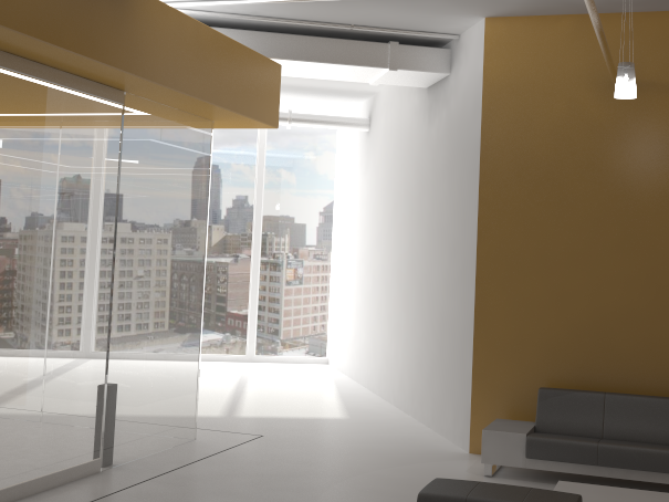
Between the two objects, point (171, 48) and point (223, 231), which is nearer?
point (171, 48)

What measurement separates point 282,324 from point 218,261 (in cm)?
163

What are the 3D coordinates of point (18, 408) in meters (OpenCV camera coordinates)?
(-2.36, 1.17, 7.45)

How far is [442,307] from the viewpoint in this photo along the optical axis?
1118cm

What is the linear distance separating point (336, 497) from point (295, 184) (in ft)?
34.2

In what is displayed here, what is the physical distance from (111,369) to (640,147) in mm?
5446

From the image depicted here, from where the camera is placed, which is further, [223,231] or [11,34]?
[223,231]

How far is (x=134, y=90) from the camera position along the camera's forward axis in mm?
8477

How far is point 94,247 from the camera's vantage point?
8.28 m

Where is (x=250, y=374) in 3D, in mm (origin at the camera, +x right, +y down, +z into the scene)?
(-1350, 1975, 15963)

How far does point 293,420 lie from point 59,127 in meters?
5.17

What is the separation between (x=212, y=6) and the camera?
10.2m

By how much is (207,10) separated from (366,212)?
18.6 ft

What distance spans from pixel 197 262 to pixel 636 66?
4.82 meters

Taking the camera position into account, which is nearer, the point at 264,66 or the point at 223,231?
the point at 264,66

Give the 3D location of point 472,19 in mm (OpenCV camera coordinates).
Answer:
(1463, -2451, 10226)

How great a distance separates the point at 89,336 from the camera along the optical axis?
828cm

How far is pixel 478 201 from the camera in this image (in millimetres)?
10105

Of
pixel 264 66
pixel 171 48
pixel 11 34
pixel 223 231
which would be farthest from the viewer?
pixel 223 231

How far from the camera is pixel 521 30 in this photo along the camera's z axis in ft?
32.8

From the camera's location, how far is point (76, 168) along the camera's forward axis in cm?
798

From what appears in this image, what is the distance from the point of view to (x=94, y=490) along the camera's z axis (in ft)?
25.9

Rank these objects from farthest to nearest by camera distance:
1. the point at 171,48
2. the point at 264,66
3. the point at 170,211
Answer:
1. the point at 264,66
2. the point at 170,211
3. the point at 171,48
